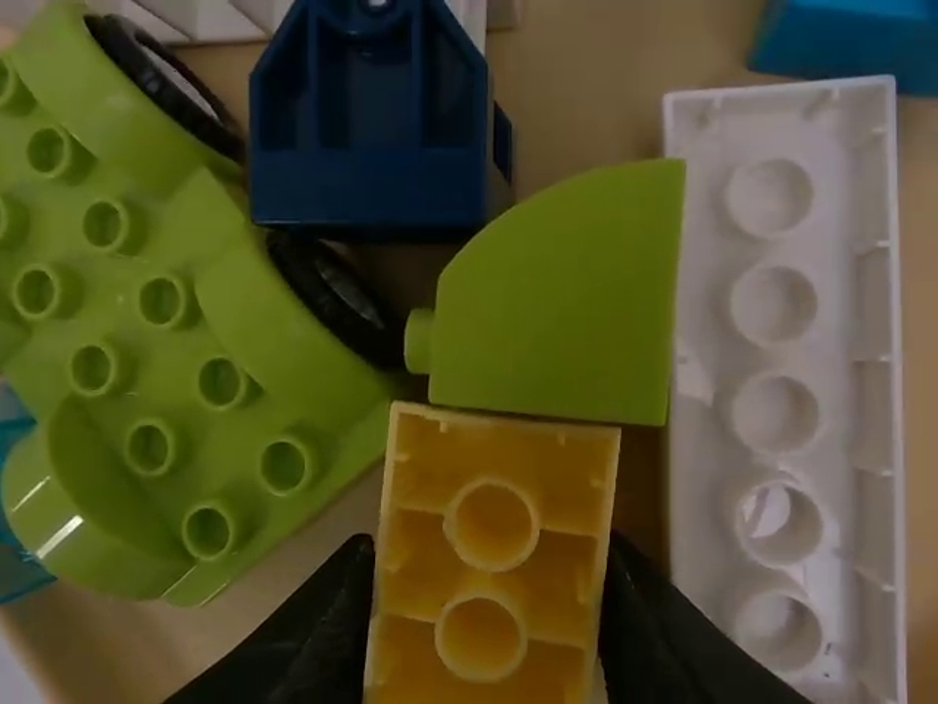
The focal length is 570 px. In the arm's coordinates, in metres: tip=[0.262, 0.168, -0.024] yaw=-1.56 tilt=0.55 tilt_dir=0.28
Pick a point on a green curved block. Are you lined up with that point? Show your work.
Green curved block: at (564, 316)
Going straight down, the gripper lands at: (484, 565)
Gap right in the image ≈ 0.014 m
Gap up in the image ≈ 0.038 m
Image right, in the arm's axes = (cos(yaw), sin(yaw)) = (cos(-1.56), sin(-1.56)) = (0.011, -1.000)
Image up, in the arm's axes = (-sin(yaw), cos(yaw)) = (1.000, 0.011)
Move = gap right * image right + gap up * image up = 0.014 * (0.011, -1.000) + 0.038 * (1.000, 0.011) = (0.038, -0.014) m
New position = tip + move = (0.262, 0.168) + (0.038, -0.014) = (0.300, 0.154) m
Length of the move = sqrt(0.038^2 + (-0.014)^2) = 0.040 m
Lined up (within 0.02 m)? 0.040 >= 0.02, so no
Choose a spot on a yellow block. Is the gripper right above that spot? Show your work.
Yellow block: at (500, 437)
Going straight down, the gripper lands at: (484, 565)
Gap right in the image ≈ 0.005 m
Gap up in the image ≈ 0.023 m
Image right, in the arm's axes = (cos(yaw), sin(yaw)) = (cos(-1.56), sin(-1.56)) = (0.011, -1.000)
Image up, in the arm's axes = (-sin(yaw), cos(yaw)) = (1.000, 0.011)
Move = gap right * image right + gap up * image up = 0.005 * (0.011, -1.000) + 0.023 * (1.000, 0.011) = (0.023, -0.005) m
New position = tip + move = (0.262, 0.168) + (0.023, -0.005) = (0.285, 0.163) m
Length of the move = sqrt(0.023^2 + (-0.005)^2) = 0.024 m
Lined up (within 0.02 m)? 0.024 >= 0.02, so no
